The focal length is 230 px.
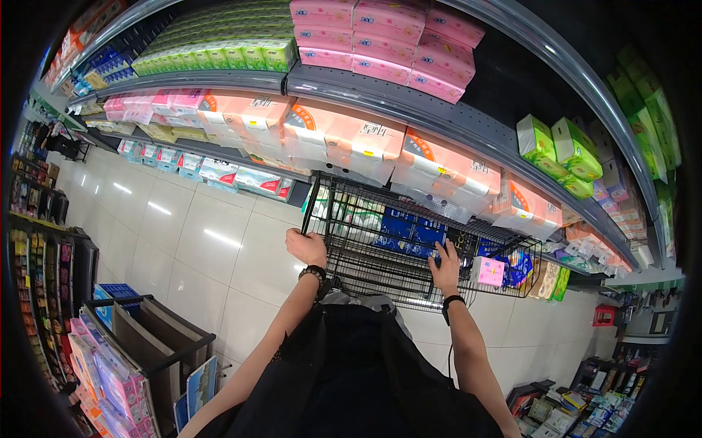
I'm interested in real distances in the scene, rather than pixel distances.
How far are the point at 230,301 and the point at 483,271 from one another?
1.655 m

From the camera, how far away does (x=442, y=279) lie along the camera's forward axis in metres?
0.644

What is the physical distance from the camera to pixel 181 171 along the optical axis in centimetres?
139.8

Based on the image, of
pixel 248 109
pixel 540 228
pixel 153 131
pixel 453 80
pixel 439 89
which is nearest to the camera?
pixel 453 80

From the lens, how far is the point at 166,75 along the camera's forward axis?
404 millimetres

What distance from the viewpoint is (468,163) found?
499 mm

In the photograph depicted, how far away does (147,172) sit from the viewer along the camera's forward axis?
4.715 feet

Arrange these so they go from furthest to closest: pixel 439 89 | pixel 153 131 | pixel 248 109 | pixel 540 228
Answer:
1. pixel 153 131
2. pixel 540 228
3. pixel 248 109
4. pixel 439 89

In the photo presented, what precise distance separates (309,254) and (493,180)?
546mm

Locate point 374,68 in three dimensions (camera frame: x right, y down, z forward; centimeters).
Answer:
(5.3, -30.4, 38.6)

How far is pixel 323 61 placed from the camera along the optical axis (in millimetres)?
395

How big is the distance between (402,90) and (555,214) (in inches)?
25.44

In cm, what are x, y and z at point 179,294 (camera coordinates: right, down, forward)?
(-147.0, 67.5, 146.3)

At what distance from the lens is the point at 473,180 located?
49.7 centimetres

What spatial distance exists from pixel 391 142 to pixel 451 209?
11.48 inches

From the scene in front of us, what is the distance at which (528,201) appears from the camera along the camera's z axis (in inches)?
20.01

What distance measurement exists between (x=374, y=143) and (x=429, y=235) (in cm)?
95.9

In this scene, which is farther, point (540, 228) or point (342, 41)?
point (540, 228)

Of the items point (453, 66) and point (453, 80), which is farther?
point (453, 80)

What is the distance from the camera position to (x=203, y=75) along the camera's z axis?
41.0 centimetres

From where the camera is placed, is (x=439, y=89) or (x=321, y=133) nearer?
(x=439, y=89)

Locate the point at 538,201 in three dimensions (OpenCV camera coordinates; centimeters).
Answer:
(59.0, -4.9, 51.3)

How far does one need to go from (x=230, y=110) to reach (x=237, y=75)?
0.112m
